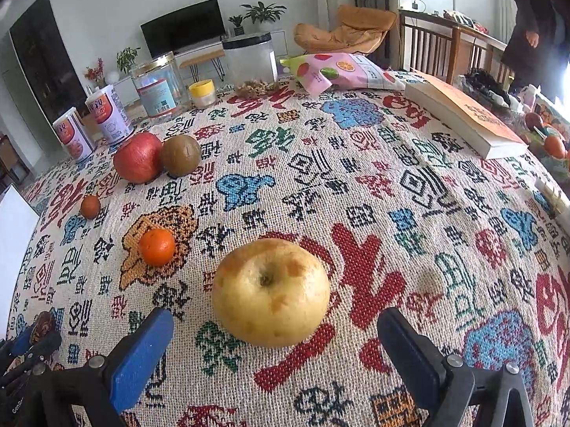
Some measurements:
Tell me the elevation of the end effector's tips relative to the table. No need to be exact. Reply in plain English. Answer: I'd estimate 3 centimeters.
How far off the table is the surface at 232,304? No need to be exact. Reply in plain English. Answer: It's 5 centimeters up.
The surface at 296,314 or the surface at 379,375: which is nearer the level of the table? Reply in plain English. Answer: It's the surface at 379,375.
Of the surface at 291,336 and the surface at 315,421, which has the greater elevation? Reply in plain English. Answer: The surface at 291,336 is higher.
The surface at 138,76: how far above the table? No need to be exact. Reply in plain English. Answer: It's 11 centimeters up.
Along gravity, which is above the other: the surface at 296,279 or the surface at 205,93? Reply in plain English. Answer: The surface at 296,279 is higher.
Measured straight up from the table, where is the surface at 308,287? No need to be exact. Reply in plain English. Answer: It's 5 centimeters up.
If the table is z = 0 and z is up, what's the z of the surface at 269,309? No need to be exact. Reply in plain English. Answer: Its height is 5 centimeters.
